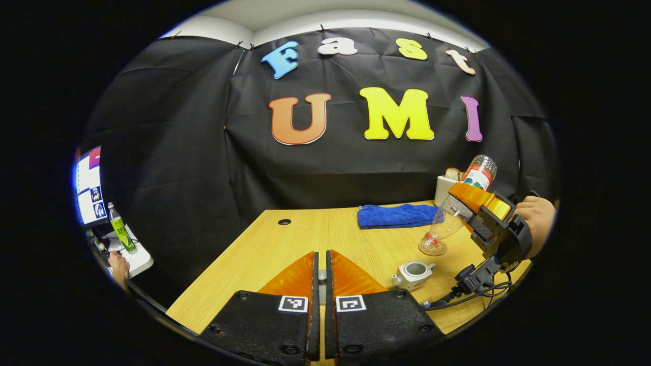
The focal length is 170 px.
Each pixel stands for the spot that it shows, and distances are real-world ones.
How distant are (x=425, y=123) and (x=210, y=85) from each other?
1.10 m

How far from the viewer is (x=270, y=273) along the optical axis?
0.30m

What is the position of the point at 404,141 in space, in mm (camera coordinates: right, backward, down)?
(352, -631, -220)

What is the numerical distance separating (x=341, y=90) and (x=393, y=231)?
28.53 inches

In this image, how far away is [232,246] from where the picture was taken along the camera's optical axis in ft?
1.30

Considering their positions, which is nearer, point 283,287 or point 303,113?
point 283,287

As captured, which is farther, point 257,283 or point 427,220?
point 427,220

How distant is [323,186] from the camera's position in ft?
2.36

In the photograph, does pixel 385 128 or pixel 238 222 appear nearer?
pixel 385 128

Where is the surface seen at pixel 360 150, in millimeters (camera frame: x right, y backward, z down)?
(155, -670, -167)

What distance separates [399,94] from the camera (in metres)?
0.58

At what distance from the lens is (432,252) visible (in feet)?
1.05

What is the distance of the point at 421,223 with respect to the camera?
0.48 meters

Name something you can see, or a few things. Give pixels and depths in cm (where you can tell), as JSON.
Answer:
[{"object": "white toaster", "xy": [446, 187], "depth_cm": 54.8}, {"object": "wooden table", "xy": [285, 249], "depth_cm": 40.5}, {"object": "monitor", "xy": [87, 185]}, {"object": "coaster", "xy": [435, 249], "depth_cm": 32.6}, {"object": "open teapot", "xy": [414, 272]}, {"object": "blue cloth", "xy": [396, 215], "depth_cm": 53.1}]

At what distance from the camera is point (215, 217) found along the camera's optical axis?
2.117 feet

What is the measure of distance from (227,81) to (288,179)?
2.540 feet

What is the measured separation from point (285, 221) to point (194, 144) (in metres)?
0.58

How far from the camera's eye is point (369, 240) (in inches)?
17.23
